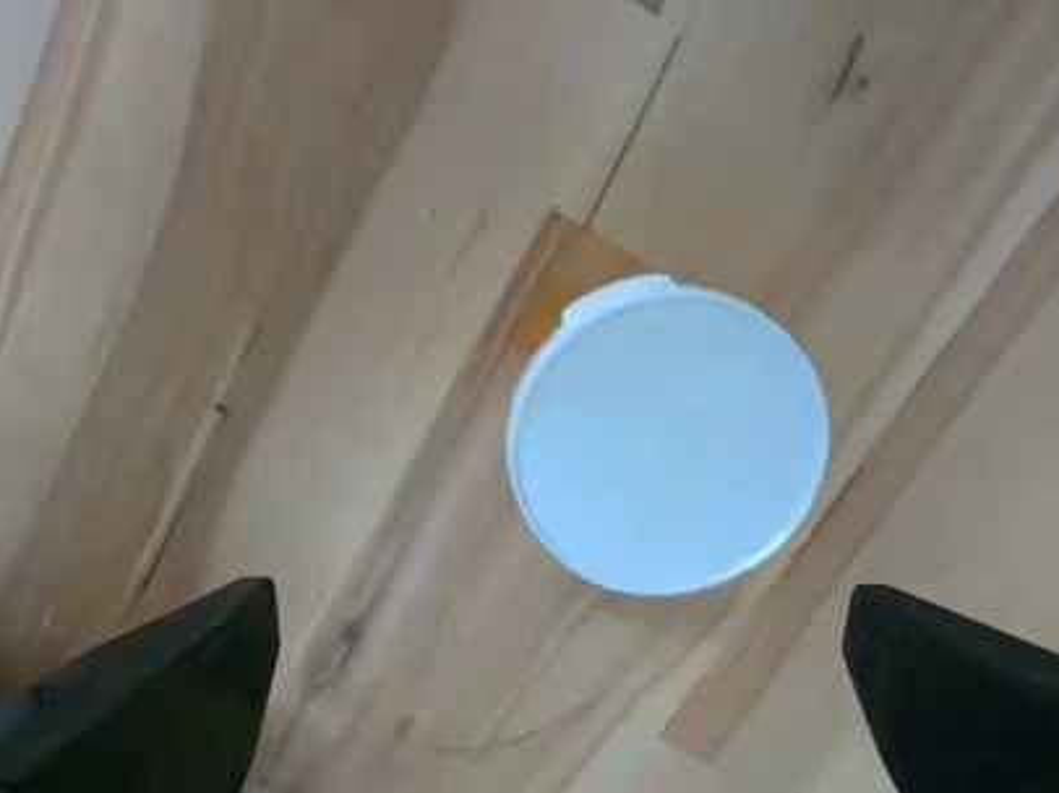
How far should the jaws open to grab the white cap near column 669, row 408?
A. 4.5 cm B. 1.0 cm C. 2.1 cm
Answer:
A. 4.5 cm
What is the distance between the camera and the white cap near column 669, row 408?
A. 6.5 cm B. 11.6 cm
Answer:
B. 11.6 cm
